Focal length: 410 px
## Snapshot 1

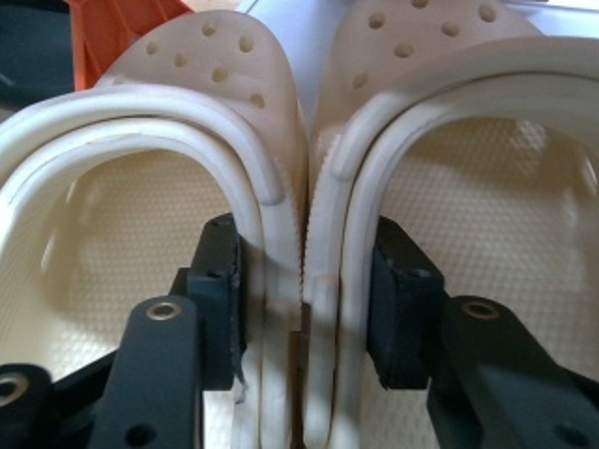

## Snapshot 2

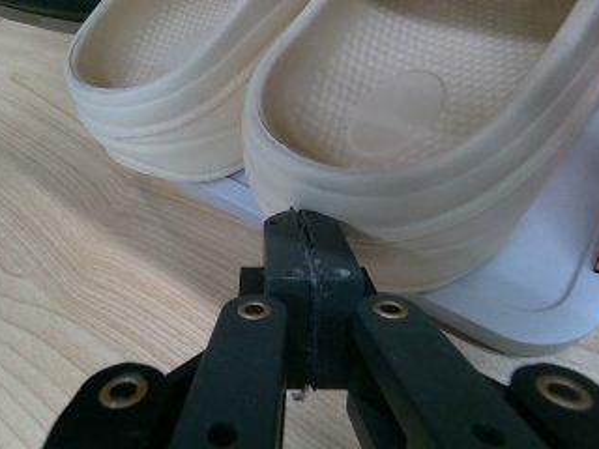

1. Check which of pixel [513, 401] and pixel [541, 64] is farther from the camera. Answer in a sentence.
Pixel [541, 64] is the farther one.
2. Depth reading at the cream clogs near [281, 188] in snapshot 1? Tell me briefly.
About 8.9 cm.
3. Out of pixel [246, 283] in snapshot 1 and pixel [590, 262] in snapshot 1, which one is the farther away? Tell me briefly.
Pixel [590, 262] in snapshot 1, I'd say.
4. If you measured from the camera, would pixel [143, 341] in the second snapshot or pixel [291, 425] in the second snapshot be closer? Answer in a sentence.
Pretty sure it's pixel [291, 425] in the second snapshot.
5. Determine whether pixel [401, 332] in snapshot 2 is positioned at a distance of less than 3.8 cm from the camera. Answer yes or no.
No
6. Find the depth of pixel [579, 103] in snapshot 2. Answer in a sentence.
It's about 11.1 cm away.
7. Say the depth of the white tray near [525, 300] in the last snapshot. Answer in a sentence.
I'd estimate 12.5 cm.
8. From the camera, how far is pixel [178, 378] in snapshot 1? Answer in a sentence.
It's roughly 5.4 cm from the lens.
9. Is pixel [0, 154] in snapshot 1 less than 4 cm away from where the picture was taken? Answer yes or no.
No
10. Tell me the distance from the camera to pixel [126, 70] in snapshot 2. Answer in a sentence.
I'd estimate 16.2 cm.
